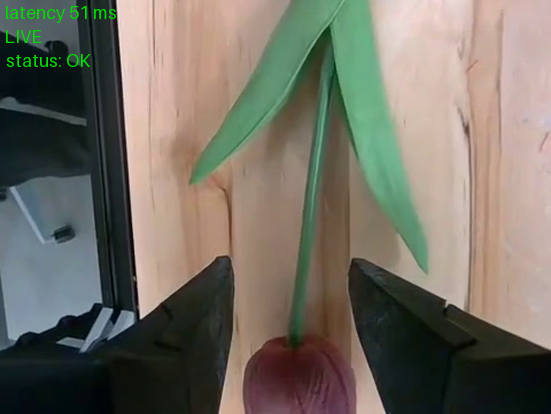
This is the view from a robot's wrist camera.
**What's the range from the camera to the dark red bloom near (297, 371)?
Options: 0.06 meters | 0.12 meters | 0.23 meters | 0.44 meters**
0.12 meters

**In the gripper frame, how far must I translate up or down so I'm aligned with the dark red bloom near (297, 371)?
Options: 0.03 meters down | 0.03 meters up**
0.03 meters down

